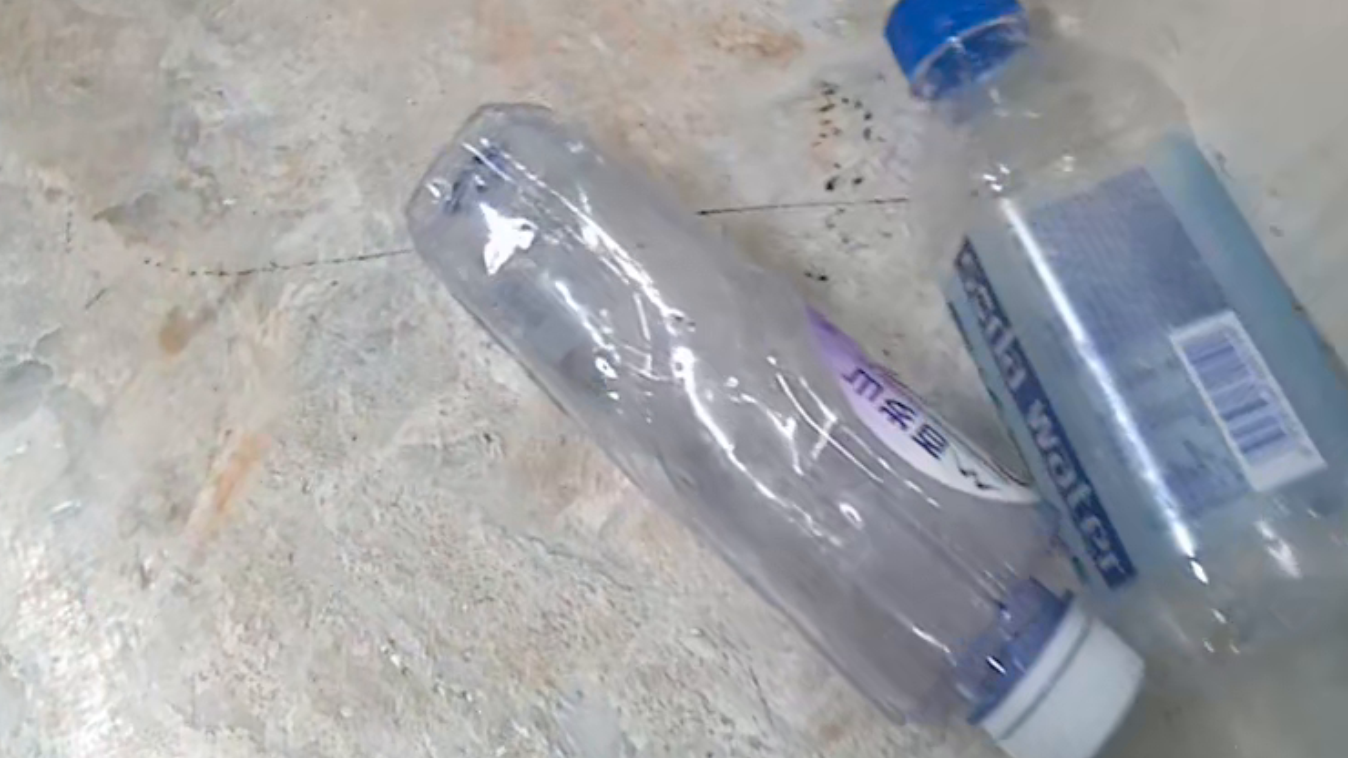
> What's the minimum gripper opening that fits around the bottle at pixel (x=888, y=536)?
Approximately 1.9 inches.
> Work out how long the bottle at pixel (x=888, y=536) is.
Approximately 7.1 inches.
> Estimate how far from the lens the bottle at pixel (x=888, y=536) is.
Approximately 9.7 inches.
